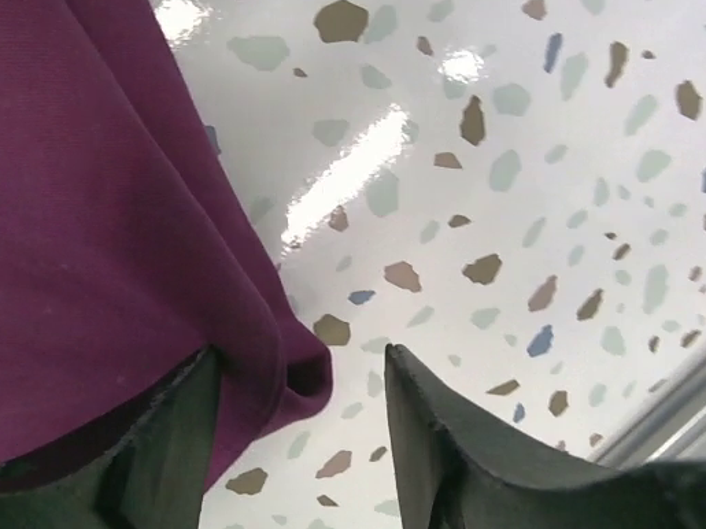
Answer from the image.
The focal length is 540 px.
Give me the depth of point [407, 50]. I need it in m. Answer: 0.216
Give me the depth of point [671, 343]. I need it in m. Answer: 0.308
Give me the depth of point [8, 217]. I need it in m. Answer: 0.167
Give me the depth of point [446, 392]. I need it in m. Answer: 0.108
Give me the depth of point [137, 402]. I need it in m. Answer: 0.100
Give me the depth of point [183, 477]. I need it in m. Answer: 0.103
